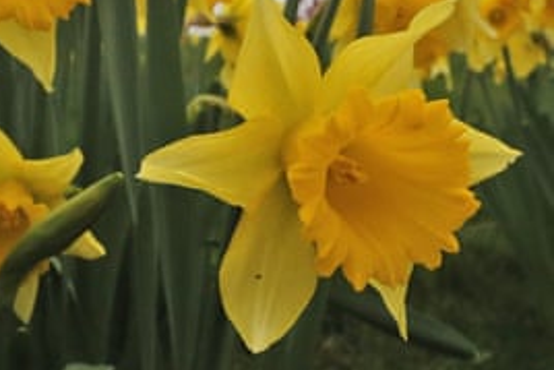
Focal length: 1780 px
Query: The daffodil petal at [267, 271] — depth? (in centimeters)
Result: Its depth is about 43.4 centimeters.
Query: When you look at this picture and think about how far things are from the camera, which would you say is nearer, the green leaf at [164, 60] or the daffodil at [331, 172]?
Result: The closer one is the daffodil.
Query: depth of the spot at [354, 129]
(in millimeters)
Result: Approximately 416 millimeters.
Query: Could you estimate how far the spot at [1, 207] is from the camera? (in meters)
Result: 0.523 meters from the camera.
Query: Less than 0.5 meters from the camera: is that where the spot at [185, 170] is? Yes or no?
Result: yes
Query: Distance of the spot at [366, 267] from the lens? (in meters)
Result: About 0.418 meters from the camera.
